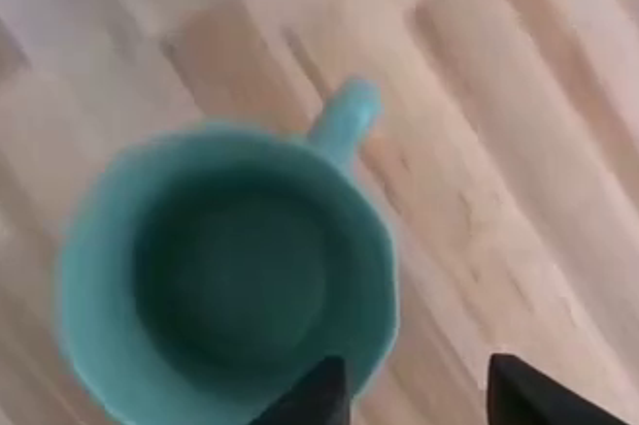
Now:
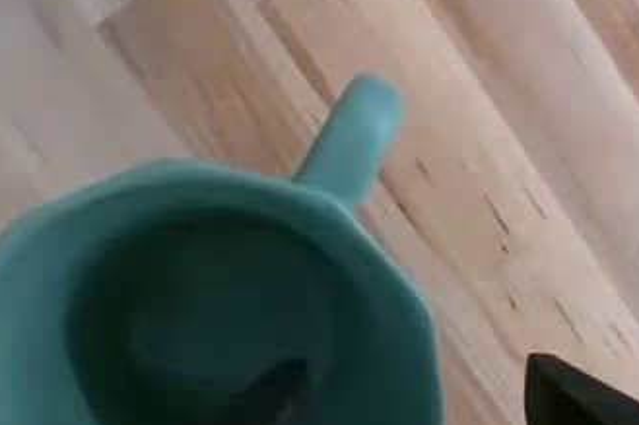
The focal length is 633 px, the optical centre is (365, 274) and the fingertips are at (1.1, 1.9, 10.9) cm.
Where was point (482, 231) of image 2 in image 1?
[453, 218]
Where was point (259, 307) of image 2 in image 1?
[271, 263]
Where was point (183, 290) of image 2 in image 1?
[213, 246]
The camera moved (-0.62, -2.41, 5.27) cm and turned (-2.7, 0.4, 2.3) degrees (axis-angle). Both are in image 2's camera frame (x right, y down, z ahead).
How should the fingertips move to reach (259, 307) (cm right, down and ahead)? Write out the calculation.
In image 1: (271, 263)
Lens distortion: small
Corrected for the turn = (271, 263) rotated by (2.7, -0.4, -2.3) degrees = (265, 237)
Parallax in y = 237 − 307 = -70 px
Pixels from centre = 237 − 274 = -37 px
Depth = (focal length × move down − pixels from centre × move ahead) / parallax = (633 × (-2.41) − (-37) × 5.27) / (-70) = (-1525.53 − (-194.99)) / (-70) = -1330.54 / (-70) = 19.0 cm
Right of the camera = (x − centre x) × depth / focal length = (259 − 365) × 19.0 / 633 = -3.2 cm
Down from the camera = (y − centre y) × depth / focal length = (307 − 274) × 19.0 / 633 = 1.0 cm
Offset = (right, down, depth) − fingertips = (-3.2, 1.0, 19.0) − (1.1, 1.9, 10.9) = (-4.3, -0.9, 8.1) cm
Would the fingertips close on that exact spot? no
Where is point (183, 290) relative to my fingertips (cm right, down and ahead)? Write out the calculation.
In image 1: (213, 246)
Lens distortion: small
Corrected for the turn = (213, 246) rotated by (2.7, -0.4, -2.3) degrees = (206, 222)
Parallax in y = 222 − 290 = -68 px
Pixels from centre = 222 − 274 = -52 px
Depth = (focal length × move down − pixels from centre × move ahead) / parallax = (633 × (-2.41) − (-52) × 5.27) / (-68) = (-1525.53 − (-274.04)) / (-68) = -1251.49 / (-68) = 18.4 cm
Right of the camera = (x − centre x) × depth / focal length = (183 − 365) × 18.4 / 633 = -5.3 cm
Down from the camera = (y − centre y) × depth / focal length = (290 − 274) × 18.4 / 633 = 0.5 cm
Offset = (right, down, depth) − fingertips = (-5.3, 0.5, 18.4) − (1.1, 1.9, 10.9) = (-6.4, -1.4, 7.5) cm
Would the fingertips close on that exact spot? no
